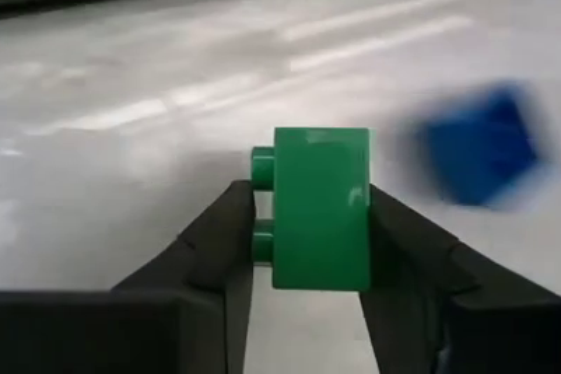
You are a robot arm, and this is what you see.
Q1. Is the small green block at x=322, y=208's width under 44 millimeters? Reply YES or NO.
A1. YES

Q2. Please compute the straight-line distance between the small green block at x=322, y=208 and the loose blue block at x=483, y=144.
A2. 84 millimeters

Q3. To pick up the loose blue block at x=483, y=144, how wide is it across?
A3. 35 millimeters

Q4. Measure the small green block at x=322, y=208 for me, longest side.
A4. 31 millimeters

